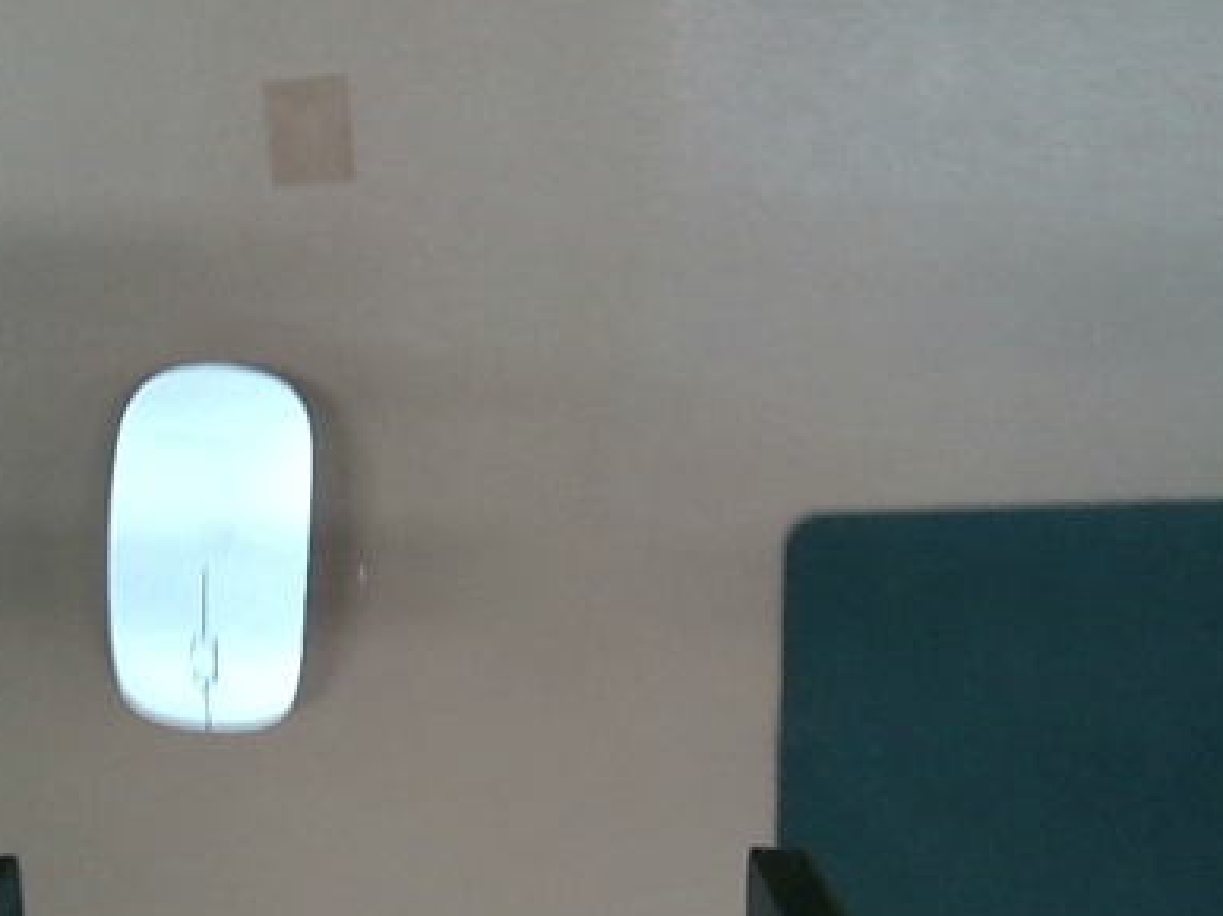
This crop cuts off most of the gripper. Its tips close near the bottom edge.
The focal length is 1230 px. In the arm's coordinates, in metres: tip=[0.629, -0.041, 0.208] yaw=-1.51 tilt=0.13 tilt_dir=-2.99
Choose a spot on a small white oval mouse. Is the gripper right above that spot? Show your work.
Small white oval mouse: at (210, 506)
Going straight down, the gripper lands at: (425, 461)
Offset right in the picture ≈ -0.065 m
Offset up in the picture ≈ -0.010 m
Picture right, in the arm's axes = (cos(yaw), sin(yaw)) = (cos(-1.51), sin(-1.51)) = (0.061, -0.998)
Picture up, in the arm's axes = (-sin(yaw), cos(yaw)) = (0.998, 0.061)
Move = offset right · picture right + offset up · picture up = -0.065 · (0.061, -0.998) + (-0.010) · (0.998, 0.061) = (-0.014, 0.064) m
New position = tip + move = (0.629, -0.041) + (-0.014, 0.064) = (0.615, 0.023) m
Distance to move = √((-0.014)² + 0.064²) = 0.066 m
Lined up (within 0.02 m)? 0.066 ≥ 0.02, so no
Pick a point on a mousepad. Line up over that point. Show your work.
Mousepad: at (1085, 731)
Going straight down, the gripper lands at: (425, 461)
Offset right in the picture ≈ 0.214 m
Offset up in the picture ≈ -0.098 m
Picture right, in the arm's axes = (cos(yaw), sin(yaw)) = (cos(-1.51), sin(-1.51)) = (0.061, -0.998)
Picture up, in the arm's axes = (-sin(yaw), cos(yaw)) = (0.998, 0.061)
Move = offset right · picture right + offset up · picture up = 0.214 · (0.061, -0.998) + (-0.098) · (0.998, 0.061) = (-0.085, -0.220) m
New position = tip + move = (0.629, -0.041) + (-0.085, -0.220) = (0.544, -0.261) m
Distance to move = √((-0.085)² + (-0.220)²) = 0.236 m
Lined up before the move (within 0.02 m)? 0.236 ≥ 0.02, so no
